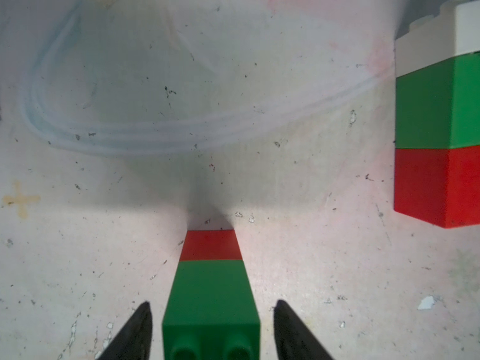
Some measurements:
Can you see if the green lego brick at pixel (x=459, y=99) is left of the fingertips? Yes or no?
no

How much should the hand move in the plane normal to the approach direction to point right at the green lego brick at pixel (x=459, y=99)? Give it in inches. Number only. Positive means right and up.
(4.5, 3.0)

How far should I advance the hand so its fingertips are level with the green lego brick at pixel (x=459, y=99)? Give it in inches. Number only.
1.7

